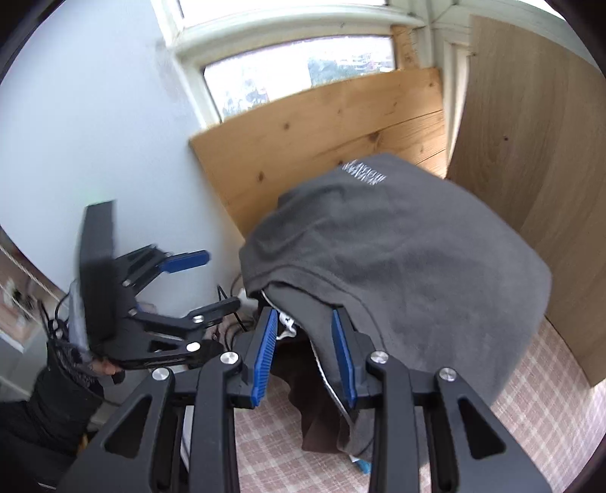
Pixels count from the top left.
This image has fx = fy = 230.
Q1. Which is the closer of the two, the dark grey garment at [398, 266] or pixel [224, 146]?
A1. The dark grey garment at [398, 266]

Q2. Which is closer to where the photo was taken from, pixel [435, 146] or pixel [402, 298]?
A2. Pixel [402, 298]

Q3. What's the camera's distance to pixel [425, 220]? Round it. Say it as you would aloud.
A3. Seventeen centimetres

Q4. Depth of pixel [431, 261] from the viewer? Round it. Say it as you would aloud.
A4. Fifteen centimetres

Q5. How far is pixel [431, 261] away from pixel [402, 298]? Round it. Say it as you would aloud.
A5. Three centimetres

Q6. Tell me which of pixel [400, 266] and pixel [369, 131] sits nearer to the lens.
A6. Pixel [400, 266]

